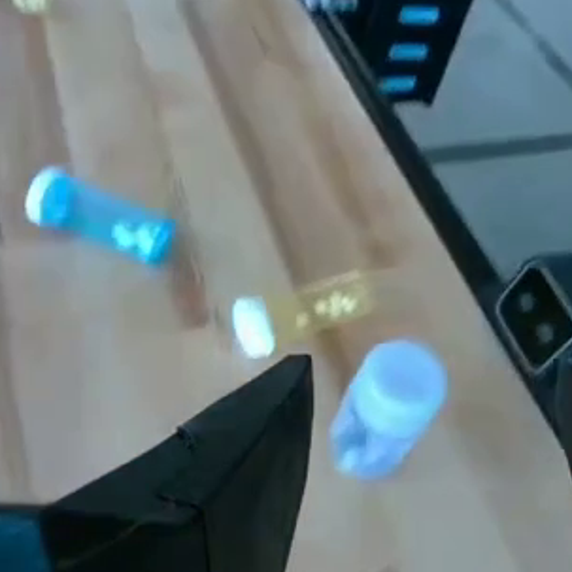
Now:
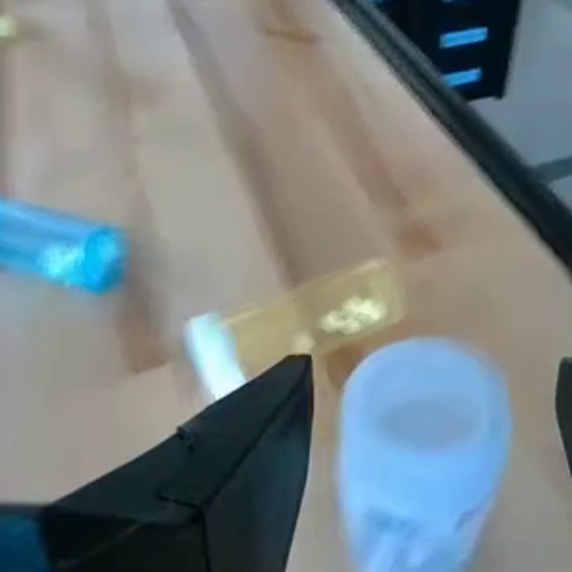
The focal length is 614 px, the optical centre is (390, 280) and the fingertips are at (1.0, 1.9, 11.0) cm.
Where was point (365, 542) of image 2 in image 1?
[341, 448]
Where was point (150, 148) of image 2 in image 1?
[177, 141]
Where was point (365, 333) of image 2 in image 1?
[345, 319]
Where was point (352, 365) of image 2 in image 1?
[345, 346]
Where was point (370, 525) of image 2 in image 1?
[345, 440]
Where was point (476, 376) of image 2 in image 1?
[432, 366]
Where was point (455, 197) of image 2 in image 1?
[403, 225]
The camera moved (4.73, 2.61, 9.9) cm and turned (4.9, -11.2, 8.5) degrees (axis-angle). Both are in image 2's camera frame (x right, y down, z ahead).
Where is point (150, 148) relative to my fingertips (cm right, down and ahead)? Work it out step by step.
In image 1: (177, 141)
Lens distortion: small
With the camera's turn undone = (177, 141) rotated by (-4.9, 11.2, -8.5) degrees = (293, 223)
Disparity in x = 293 − 150 = 143 px
Pixels from centre = 293 − 390 = -97 px
Depth = (focal length × move right − pixels from centre × move ahead) / disparity = (614 × 4.73 − (-97) × 9.9) / 143 = (2904.22 − (-960.3)) / 143 = 3864.52 / 143 = 27.0 cm
Right of the camera ≈ -10.7 cm
Down from the camera ≈ -5.9 cm
From the fingertips = (right, down, depth) − fingertips = (-10.7, -5.9, 27.0) − (1.0, 1.9, 11.0) = (-11.7, -7.8, 16.0) cm
If I closed now, would that point be between the fingertips? no
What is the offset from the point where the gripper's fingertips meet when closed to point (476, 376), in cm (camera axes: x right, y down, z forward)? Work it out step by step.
In image 1: (432, 366)
Lens distortion: small
With the camera's turn undone = (432, 366) rotated by (-4.9, 11.2, -8.5) degrees = (574, 408)
Disparity in x = 574 − 476 = 98 px
Pixels from centre = 574 − 390 = 184 px
Depth = (focal length × move right − pixels from centre × move ahead) / disparity = (614 × 4.73 − 184 × 9.9) / 98 = (2904.22 − 1821.6) / 98 = 1082.62 / 98 = 11.0 cm
Right of the camera = (x − centre x) × depth / focal length = (476 − 390) × 11.0 / 614 = 1.5 cm
Down from the camera = (y − centre y) × depth / focal length = (376 − 280) × 11.0 / 614 = 1.7 cm
From the fingertips = (right, down, depth) − fingertips = (1.5, 1.7, 11.0) − (1.0, 1.9, 11.0) = (0.5, -0.2, 0.0) cm
If I closed now, would that point be between the fingertips? yes
